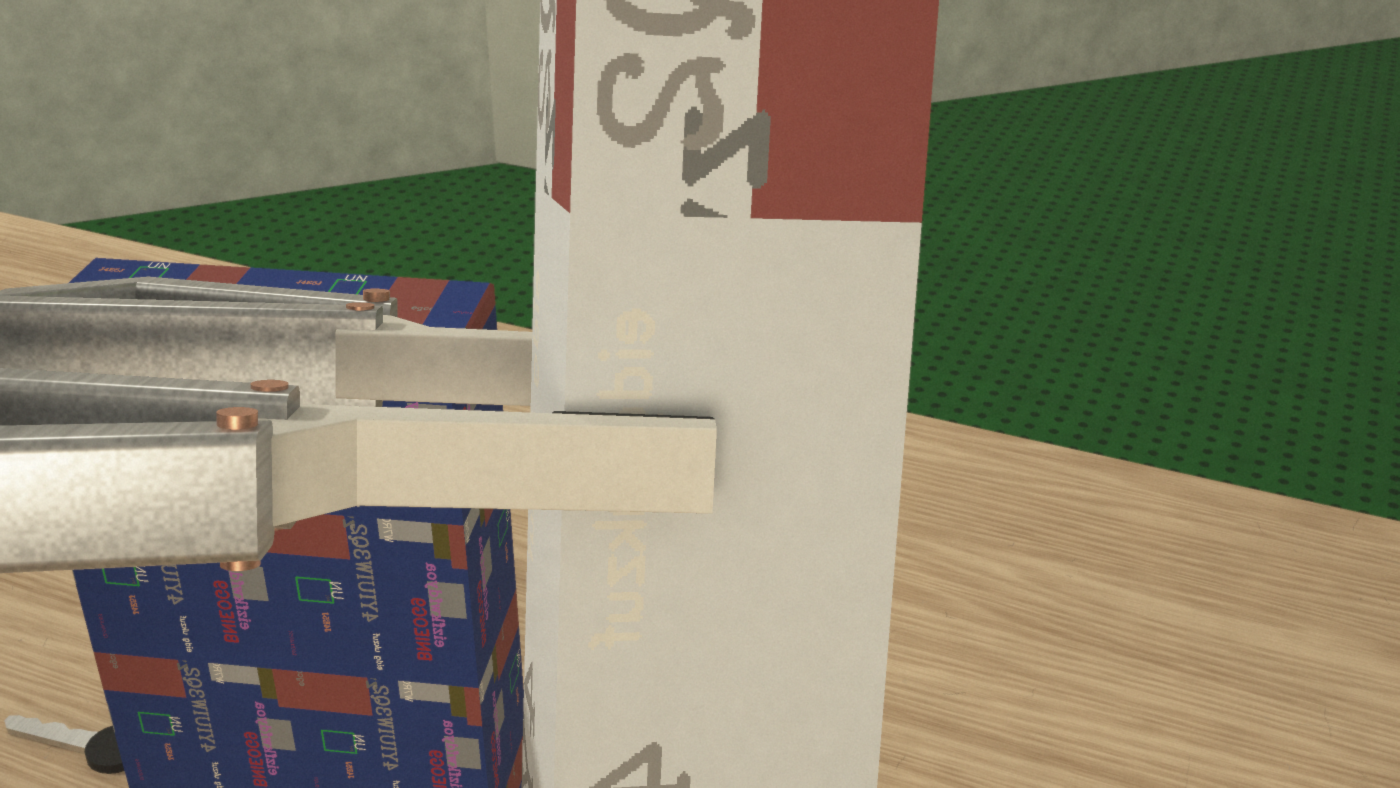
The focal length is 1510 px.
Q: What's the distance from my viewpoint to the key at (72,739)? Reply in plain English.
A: Maybe 490 mm.
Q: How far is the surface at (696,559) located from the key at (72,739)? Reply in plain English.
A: Just about 363 mm.
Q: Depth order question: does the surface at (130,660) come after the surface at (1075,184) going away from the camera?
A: no
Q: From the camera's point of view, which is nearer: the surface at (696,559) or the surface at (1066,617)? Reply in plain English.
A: It's the surface at (696,559).
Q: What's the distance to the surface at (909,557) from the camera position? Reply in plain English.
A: Roughly 580 mm.
